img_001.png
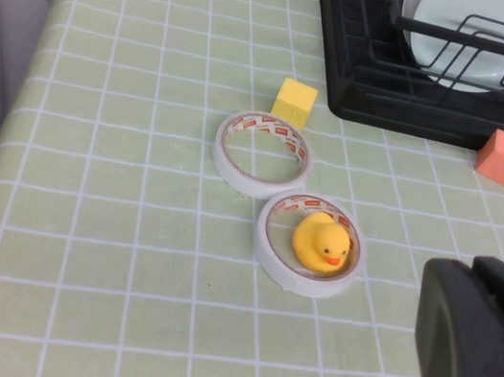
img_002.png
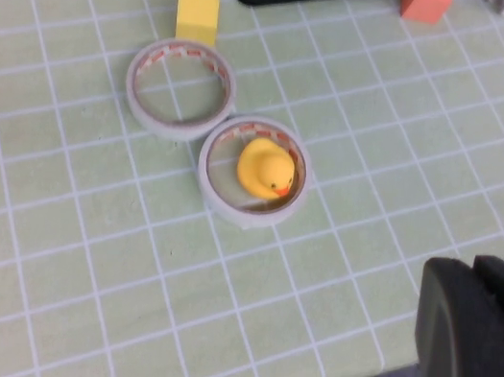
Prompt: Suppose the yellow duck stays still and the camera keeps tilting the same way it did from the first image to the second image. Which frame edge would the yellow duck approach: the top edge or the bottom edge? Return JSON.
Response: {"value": "the top edge"}

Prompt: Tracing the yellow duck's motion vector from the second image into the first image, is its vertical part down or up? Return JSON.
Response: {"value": "down"}

